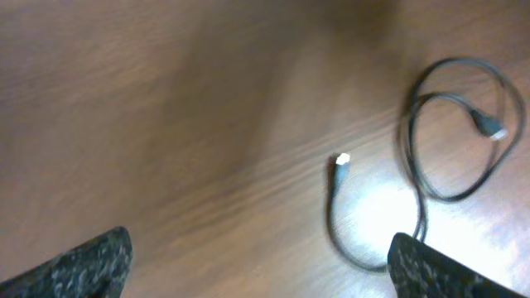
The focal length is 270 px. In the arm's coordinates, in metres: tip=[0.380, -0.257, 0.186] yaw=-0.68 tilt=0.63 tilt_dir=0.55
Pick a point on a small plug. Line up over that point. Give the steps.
Small plug: pixel (490, 127)
Going straight down, the gripper lands at: (220, 205)
Error right in the picture ≈ 0.377 m
Error up in the picture ≈ 0.105 m
Picture right, in the arm's axes = (cos(yaw), sin(yaw)) = (cos(-0.68), sin(-0.68)) = (0.778, -0.629)
Picture up, in the arm's axes = (-sin(yaw), cos(yaw)) = (0.629, 0.778)
Move = error right × picture right + error up × picture up = 0.377 × (0.778, -0.629) + 0.105 × (0.629, 0.778) = (0.359, -0.155) m
New position = tip + move = (0.380, -0.257) + (0.359, -0.155) = (0.739, -0.412) m
Length of the move = √(0.359² + (-0.155)²) = 0.391 m
Already lined up (within 0.02 m)? 0.391 ≥ 0.02, so no
